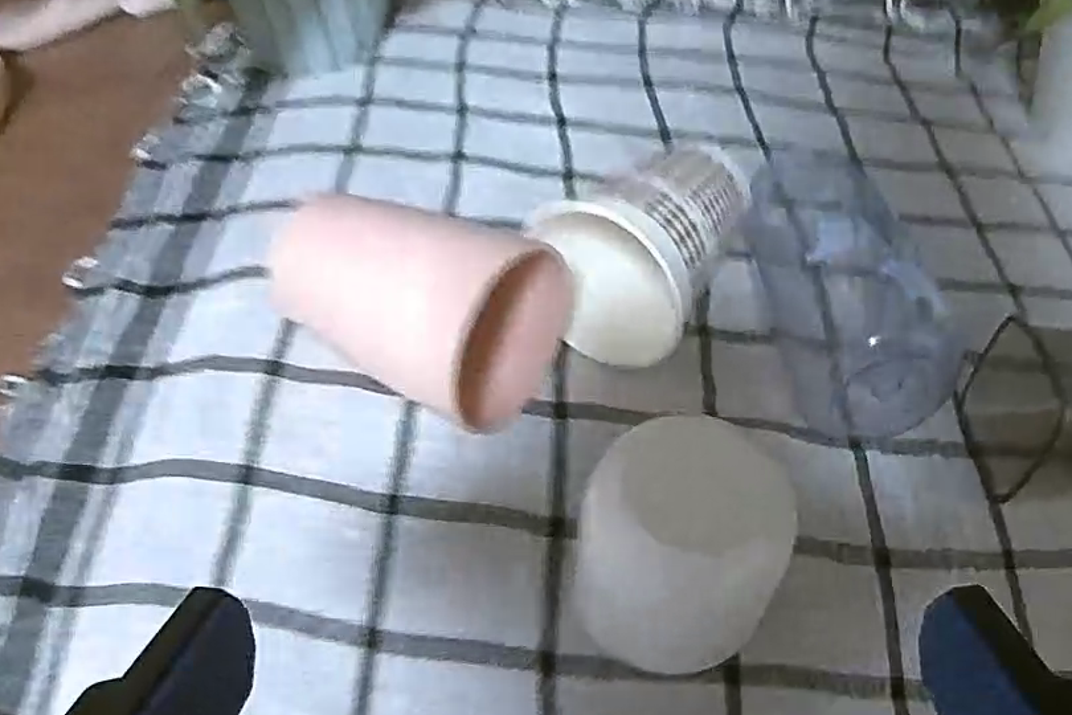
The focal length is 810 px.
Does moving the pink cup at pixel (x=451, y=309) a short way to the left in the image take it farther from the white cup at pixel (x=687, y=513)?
yes
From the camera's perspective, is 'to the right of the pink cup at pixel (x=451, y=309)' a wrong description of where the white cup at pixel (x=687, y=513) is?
no
